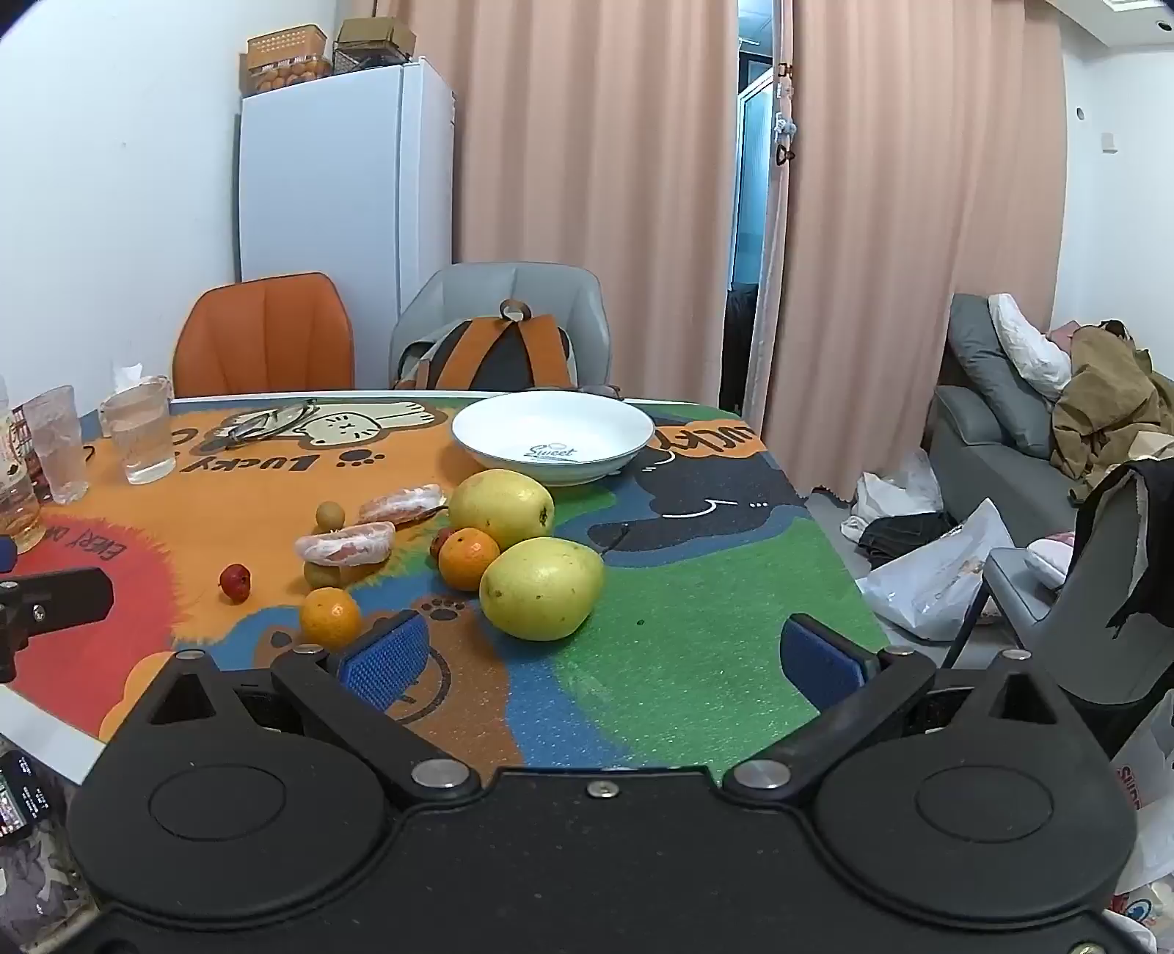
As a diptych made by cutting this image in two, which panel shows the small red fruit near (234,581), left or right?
Left

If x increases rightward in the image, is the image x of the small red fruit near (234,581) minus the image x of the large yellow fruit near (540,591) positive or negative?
Negative

